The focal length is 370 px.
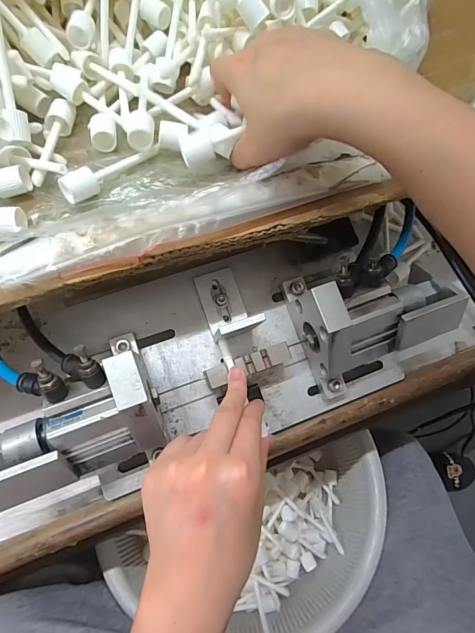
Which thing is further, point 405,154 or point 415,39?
point 415,39

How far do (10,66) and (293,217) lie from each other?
228 millimetres

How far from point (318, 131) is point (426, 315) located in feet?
0.574

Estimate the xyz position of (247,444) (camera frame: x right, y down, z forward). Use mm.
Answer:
(6, 78, 226)

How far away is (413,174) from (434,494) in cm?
47.1

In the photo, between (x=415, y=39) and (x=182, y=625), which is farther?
(x=415, y=39)

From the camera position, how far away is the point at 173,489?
0.683ft

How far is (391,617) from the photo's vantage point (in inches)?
15.14

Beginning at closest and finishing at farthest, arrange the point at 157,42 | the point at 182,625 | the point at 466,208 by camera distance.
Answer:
the point at 466,208
the point at 182,625
the point at 157,42

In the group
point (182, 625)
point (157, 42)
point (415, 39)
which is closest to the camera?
point (182, 625)

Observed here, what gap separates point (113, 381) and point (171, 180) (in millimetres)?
146

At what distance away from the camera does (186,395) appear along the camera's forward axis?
1.040 ft

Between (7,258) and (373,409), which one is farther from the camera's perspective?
(373,409)

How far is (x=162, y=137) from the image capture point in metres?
0.271

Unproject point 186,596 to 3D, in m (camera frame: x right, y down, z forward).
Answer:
(-0.027, 0.148, 0.198)

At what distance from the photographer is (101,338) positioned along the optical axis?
0.312 metres

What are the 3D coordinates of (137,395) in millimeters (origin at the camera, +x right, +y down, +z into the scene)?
(-66, 52, 246)

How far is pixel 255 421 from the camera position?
0.247 meters

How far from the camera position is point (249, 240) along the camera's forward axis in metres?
0.258

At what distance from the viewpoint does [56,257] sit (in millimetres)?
229

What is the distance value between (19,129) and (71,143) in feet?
0.123

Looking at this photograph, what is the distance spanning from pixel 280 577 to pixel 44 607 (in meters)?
0.287

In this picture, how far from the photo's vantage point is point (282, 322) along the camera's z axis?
33.9 cm
